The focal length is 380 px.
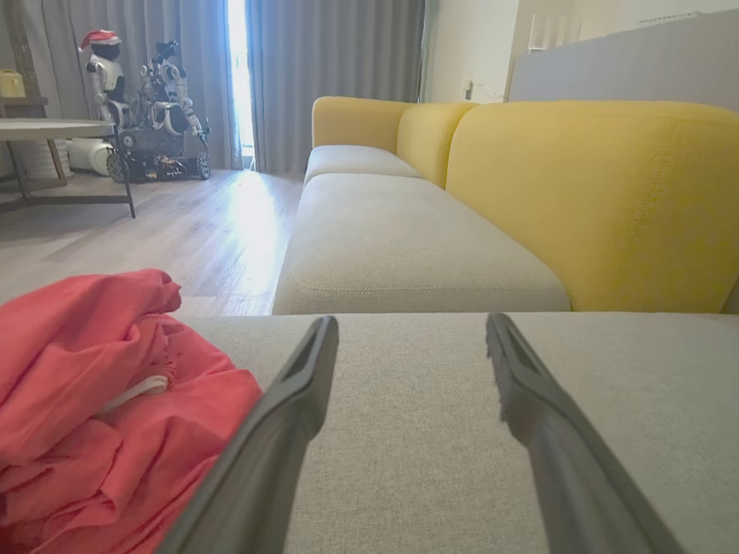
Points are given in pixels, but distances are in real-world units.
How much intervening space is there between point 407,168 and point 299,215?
1.028 metres

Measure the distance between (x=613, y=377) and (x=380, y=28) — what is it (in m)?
3.756

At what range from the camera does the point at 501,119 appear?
3.819 ft

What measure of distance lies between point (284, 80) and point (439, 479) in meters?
3.767

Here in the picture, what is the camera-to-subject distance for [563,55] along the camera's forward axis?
4.365ft

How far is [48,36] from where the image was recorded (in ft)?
10.361

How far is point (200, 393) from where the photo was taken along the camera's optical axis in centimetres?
28.2

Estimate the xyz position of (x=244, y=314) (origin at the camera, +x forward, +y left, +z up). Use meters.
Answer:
(1.224, 0.389, -0.119)

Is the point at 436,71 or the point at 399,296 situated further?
the point at 436,71

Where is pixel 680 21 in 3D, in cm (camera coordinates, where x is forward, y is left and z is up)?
(83.2, -75.6, 63.1)

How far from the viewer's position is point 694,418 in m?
0.300

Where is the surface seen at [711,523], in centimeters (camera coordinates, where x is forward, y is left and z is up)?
(21.5, -23.1, -16.8)

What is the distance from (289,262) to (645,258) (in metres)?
0.660

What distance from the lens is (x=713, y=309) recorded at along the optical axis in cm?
68.5

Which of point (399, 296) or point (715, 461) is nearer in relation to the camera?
point (715, 461)

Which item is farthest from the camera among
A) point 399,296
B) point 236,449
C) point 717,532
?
point 399,296

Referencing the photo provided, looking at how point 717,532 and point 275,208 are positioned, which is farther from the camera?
point 275,208

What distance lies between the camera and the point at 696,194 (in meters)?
0.580

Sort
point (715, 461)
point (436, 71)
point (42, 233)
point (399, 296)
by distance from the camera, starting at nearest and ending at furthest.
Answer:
point (715, 461) → point (399, 296) → point (42, 233) → point (436, 71)

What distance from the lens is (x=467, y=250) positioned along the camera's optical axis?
76.5 centimetres

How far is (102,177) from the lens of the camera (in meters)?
3.052

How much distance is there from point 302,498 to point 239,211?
2263 millimetres

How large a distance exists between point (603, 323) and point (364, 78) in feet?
11.635
